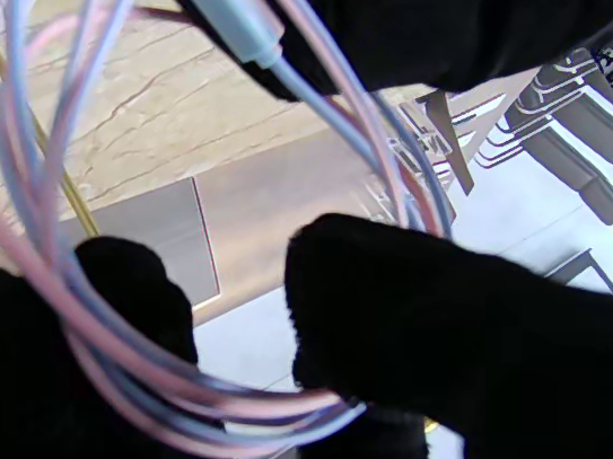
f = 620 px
<question>Which one is more distant from the lens: the point at (244,164) or the point at (50,10)?</question>
<answer>The point at (244,164)</answer>
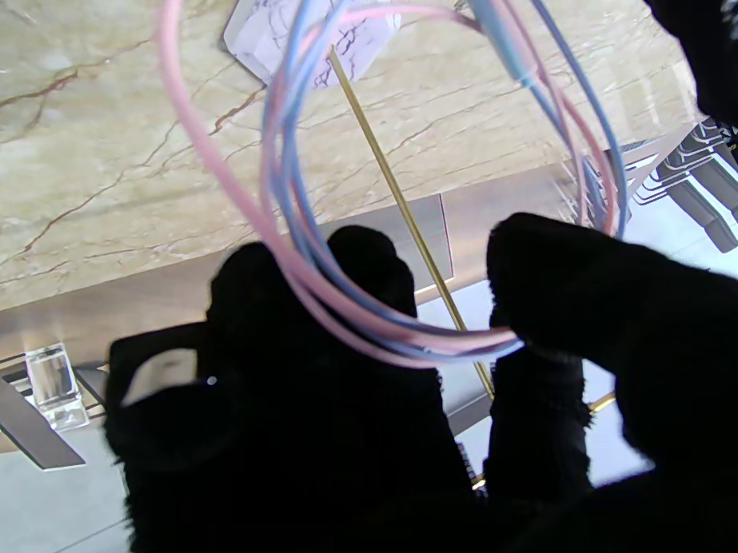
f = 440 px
<question>Which one is more distant from the lens: the point at (412,344) or the point at (465,272)?</question>
<answer>The point at (465,272)</answer>
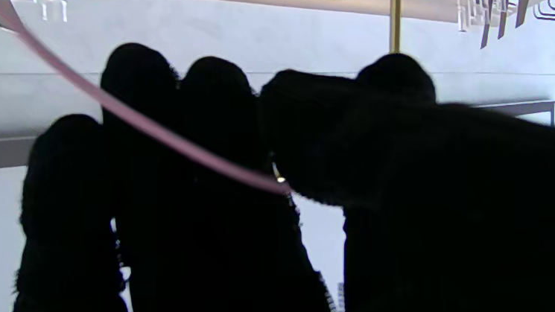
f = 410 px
<question>Which one is more distant from the lens: the point at (195,4) or the point at (45,42)?</question>
<answer>The point at (195,4)</answer>
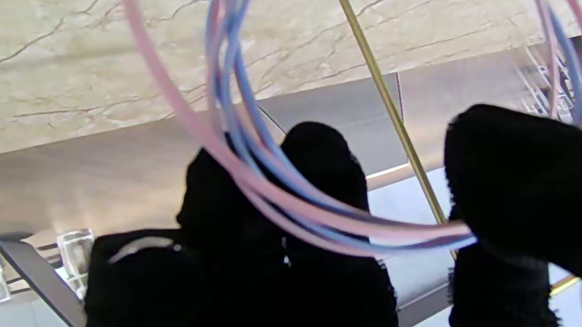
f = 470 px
<question>Which one is more distant from the lens: the point at (411,36) or the point at (551,136)?</question>
<answer>The point at (411,36)</answer>
